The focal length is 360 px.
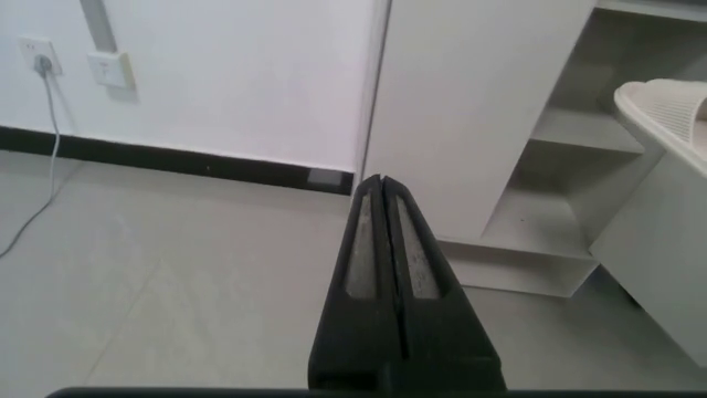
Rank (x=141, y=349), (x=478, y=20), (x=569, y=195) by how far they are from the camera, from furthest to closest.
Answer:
(x=569, y=195), (x=141, y=349), (x=478, y=20)

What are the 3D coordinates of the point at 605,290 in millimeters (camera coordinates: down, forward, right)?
(226, 916, 671)

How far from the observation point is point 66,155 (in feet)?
3.29

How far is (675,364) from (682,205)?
43.5 centimetres

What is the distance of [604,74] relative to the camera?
77.7 cm

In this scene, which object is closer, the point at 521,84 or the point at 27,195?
the point at 521,84

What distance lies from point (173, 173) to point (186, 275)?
357 millimetres

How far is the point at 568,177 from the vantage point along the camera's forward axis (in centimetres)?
87.7

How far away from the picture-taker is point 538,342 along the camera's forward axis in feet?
2.57

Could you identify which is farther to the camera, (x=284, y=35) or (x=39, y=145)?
(x=39, y=145)

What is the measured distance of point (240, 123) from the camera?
0.93m

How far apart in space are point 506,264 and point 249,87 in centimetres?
77.9

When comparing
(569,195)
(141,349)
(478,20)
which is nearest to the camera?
(478,20)

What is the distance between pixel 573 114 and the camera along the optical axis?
29.41 inches

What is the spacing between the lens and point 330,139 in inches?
37.39

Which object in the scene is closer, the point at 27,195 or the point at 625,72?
the point at 625,72

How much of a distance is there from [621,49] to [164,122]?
1085 millimetres

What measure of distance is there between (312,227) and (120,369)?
49.1 cm

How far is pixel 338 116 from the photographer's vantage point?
909 mm

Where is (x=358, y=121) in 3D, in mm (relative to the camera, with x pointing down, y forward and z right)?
(-208, 905, 24)

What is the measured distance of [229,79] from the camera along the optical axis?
34.00 inches

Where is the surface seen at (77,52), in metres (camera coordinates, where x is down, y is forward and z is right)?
(-0.357, 0.840, -0.641)

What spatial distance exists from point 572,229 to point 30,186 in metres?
1.36
